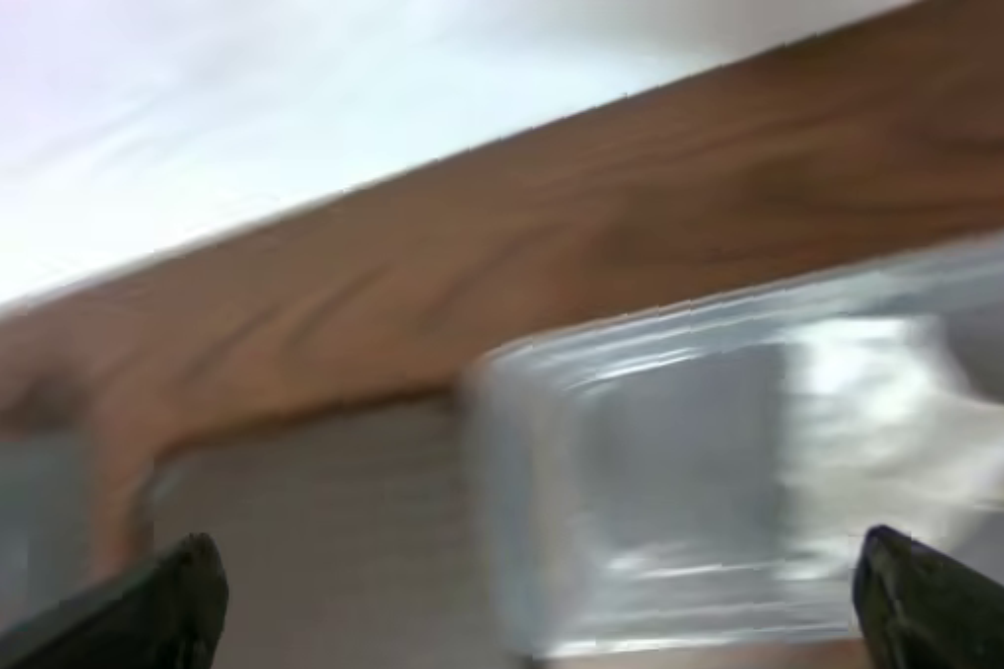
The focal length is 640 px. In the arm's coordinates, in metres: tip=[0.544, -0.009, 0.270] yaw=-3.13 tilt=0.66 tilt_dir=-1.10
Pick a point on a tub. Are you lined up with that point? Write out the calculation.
Tub: at (693, 492)
Spot straight below the gripper: (689, 491)
Error right in the image: about 0.001 m
Error up in the image: about 0.000 m
Image right, in the arm's axes = (cos(yaw), sin(yaw)) = (cos(-3.13), sin(-3.13)) = (-1.000, -0.012)
Image up, in the arm's axes = (-sin(yaw), cos(yaw)) = (0.012, -1.000)
Move = error right * image right + error up * image up = 0.001 * (-1.000, -0.012) + 0.000 * (0.012, -1.000) = (-0.001, 0.000) m
Target = tip + move = (0.544, -0.009) + (-0.001, 0.000) = (0.543, -0.009) m
Distance to move = sqrt((-0.001)^2 + 0.000^2) = 0.001 m
Lined up (within 0.02 m)? 0.001 < 0.02, so yes
